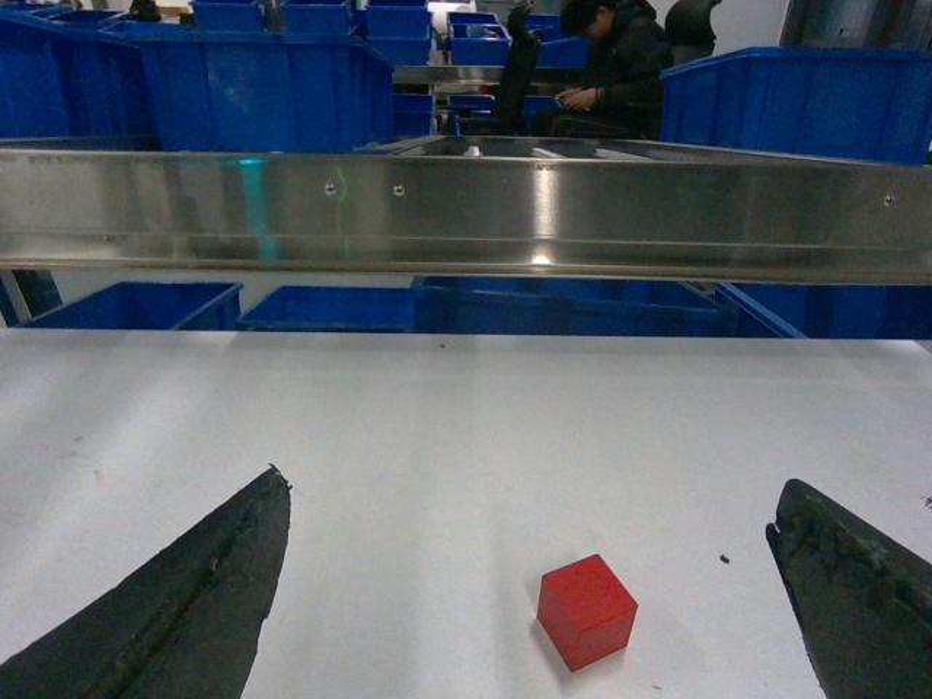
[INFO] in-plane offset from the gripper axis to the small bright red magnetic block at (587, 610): 1.6in right, then 6.6in down
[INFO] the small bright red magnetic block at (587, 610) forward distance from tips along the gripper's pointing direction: 4.1in
